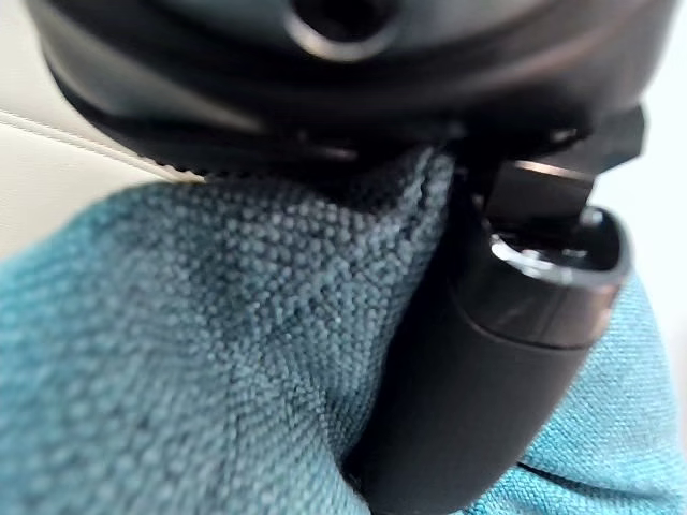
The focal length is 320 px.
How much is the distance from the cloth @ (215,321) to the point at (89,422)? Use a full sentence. The Euclidean distance from the cloth @ (215,321) to the point at (89,422) measures 18 millimetres.
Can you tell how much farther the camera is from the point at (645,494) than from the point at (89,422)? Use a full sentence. Seen from the camera, the point at (645,494) lies further off than the point at (89,422) by about 43 millimetres.
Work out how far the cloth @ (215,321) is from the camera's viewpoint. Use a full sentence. Relative to the camera, the cloth @ (215,321) sits at a depth of 47 millimetres.
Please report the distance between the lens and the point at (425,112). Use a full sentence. From the lens, the point at (425,112) is about 46 millimetres away.
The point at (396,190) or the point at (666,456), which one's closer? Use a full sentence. In this photo, of the point at (666,456) and the point at (396,190), the one closer to the camera is the point at (396,190).
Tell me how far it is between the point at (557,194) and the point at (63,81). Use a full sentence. The real-world distance between the point at (557,194) and the point at (63,81) is approximately 83 millimetres.
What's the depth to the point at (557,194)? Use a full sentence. By my estimate, the point at (557,194) is 52 millimetres from the camera.
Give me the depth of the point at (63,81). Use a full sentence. In camera coordinates, the point at (63,81) has a depth of 51 millimetres.
